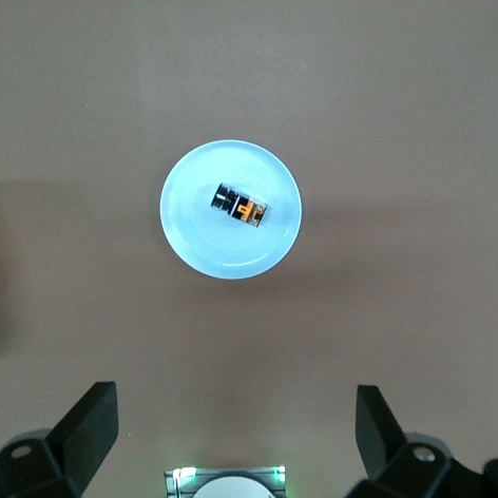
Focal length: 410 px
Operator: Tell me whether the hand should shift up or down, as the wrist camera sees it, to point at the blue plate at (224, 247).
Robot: Should be up.
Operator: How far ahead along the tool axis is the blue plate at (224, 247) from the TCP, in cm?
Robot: Estimated 40.8 cm.
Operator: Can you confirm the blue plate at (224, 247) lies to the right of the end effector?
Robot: No
